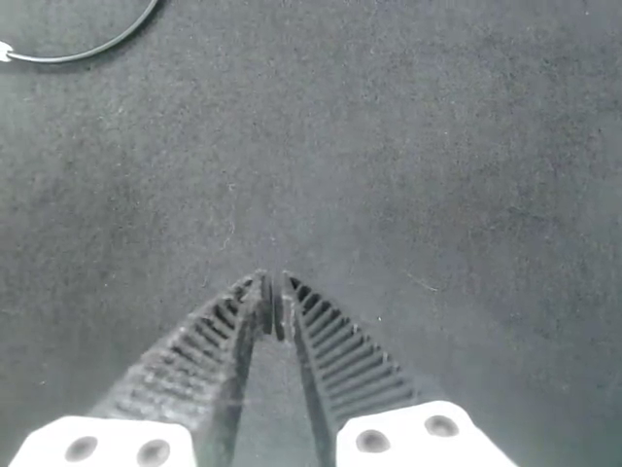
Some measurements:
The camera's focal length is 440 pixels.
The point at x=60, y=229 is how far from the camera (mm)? 200 mm or so.
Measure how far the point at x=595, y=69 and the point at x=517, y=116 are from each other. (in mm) Somewhere around 43 mm.
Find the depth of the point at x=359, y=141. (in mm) Looks like 202 mm.
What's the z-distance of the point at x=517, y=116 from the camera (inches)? Close to 8.0 in.
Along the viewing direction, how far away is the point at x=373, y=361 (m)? Looks like 0.093 m.
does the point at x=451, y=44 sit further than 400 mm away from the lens no
